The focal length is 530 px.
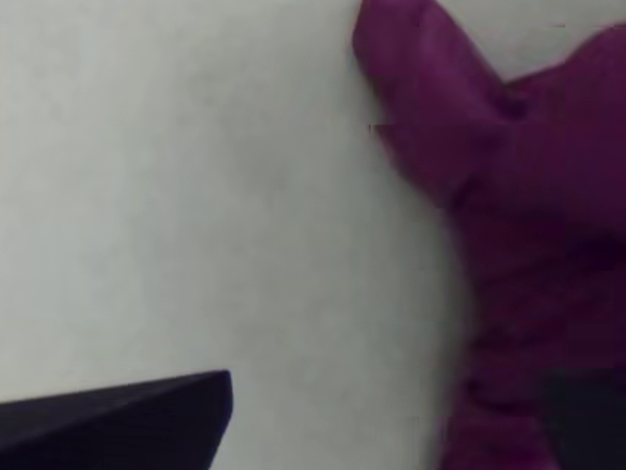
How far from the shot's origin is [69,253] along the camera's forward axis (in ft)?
0.676

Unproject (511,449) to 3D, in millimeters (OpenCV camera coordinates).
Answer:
(73, 81, 176)

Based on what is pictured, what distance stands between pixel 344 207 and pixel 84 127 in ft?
0.383

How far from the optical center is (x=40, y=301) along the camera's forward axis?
0.672 feet

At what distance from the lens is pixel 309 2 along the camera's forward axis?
214mm

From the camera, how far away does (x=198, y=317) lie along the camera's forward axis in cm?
21.1

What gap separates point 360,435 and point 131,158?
153 mm

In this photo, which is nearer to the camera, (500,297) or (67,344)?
(500,297)

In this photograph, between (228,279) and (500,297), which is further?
(228,279)

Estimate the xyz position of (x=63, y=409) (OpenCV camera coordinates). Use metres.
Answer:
(-0.036, 0.024, 0.065)

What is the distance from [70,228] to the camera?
0.676 feet

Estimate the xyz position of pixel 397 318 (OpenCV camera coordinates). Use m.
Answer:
(0.035, 0.035, 0.217)

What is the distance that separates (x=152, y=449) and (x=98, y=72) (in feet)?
0.587

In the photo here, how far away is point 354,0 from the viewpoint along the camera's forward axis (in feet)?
0.706

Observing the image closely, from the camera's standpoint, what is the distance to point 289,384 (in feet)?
0.702

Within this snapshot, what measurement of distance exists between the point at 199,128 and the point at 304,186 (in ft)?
0.163

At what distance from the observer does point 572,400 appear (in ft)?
0.274

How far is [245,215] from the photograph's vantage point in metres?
0.212

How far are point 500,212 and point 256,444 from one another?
13.9cm

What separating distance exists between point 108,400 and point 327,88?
170mm

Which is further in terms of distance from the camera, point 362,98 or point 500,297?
point 362,98
